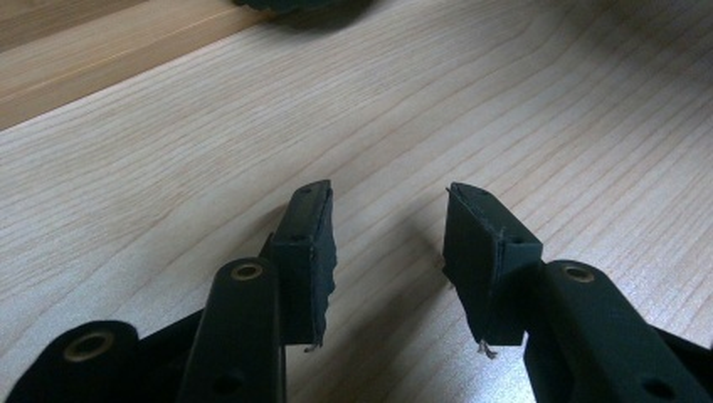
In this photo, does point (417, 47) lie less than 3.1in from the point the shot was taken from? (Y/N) N
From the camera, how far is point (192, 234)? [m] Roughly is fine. around 0.11m
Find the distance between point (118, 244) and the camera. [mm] around 106mm
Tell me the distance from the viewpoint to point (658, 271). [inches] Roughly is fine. around 5in
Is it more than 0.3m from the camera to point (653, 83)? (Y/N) N
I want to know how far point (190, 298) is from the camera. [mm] around 101mm
